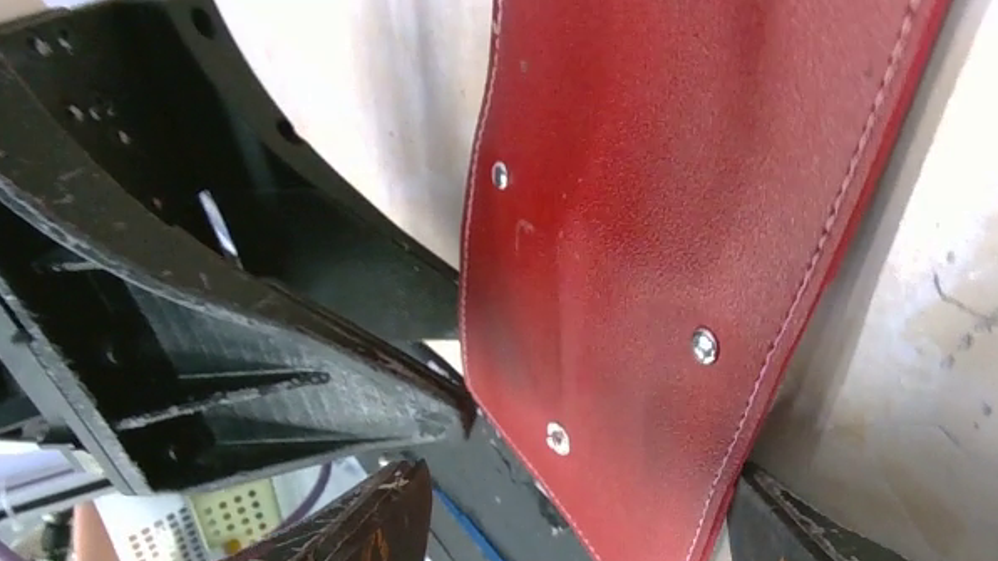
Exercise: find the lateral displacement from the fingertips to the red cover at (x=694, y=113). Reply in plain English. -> For the red cover: 0.8 in to the right.
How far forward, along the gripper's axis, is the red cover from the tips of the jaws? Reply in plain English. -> Approximately 1.3 in.
